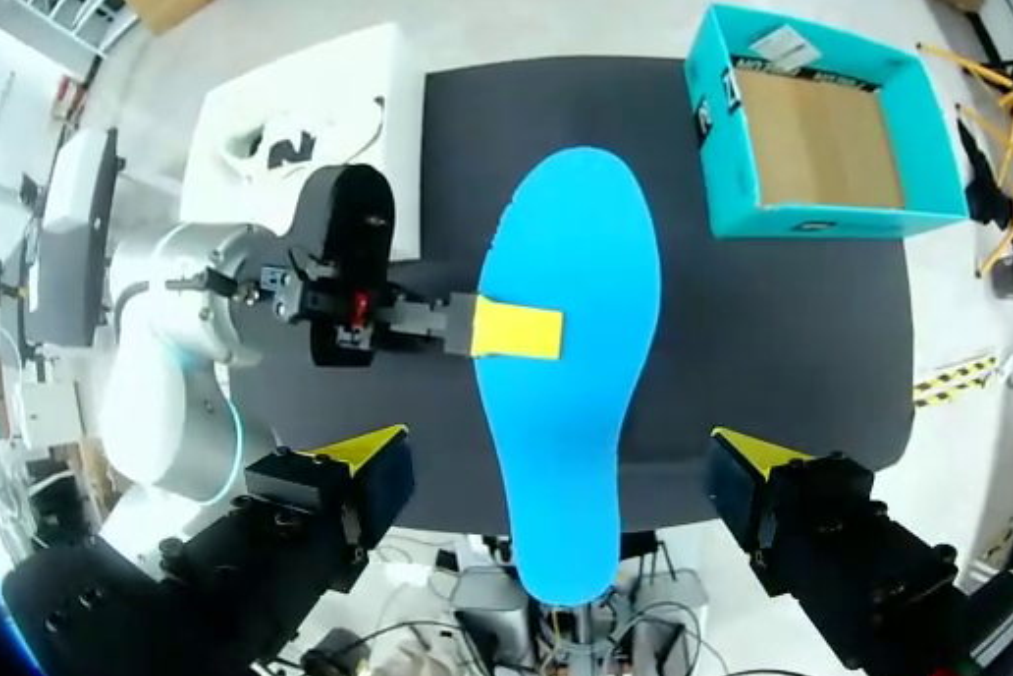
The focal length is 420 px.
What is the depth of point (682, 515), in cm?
51.8
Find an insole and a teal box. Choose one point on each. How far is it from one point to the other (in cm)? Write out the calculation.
Insole: pixel (574, 252), depth ≈ 19.7 cm
Teal box: pixel (854, 61), depth ≈ 47.7 cm
Offset across the image ≈ 58.6 cm
Depth offset = 47.7 - 19.7 = 28.0 cm
Total distance = sqrt(offset across the image^2 + depth offset^2) = sqrt(58.6^2 + 28.0^2) = 64.9 cm
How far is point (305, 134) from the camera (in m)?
0.51
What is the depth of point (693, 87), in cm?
53.9
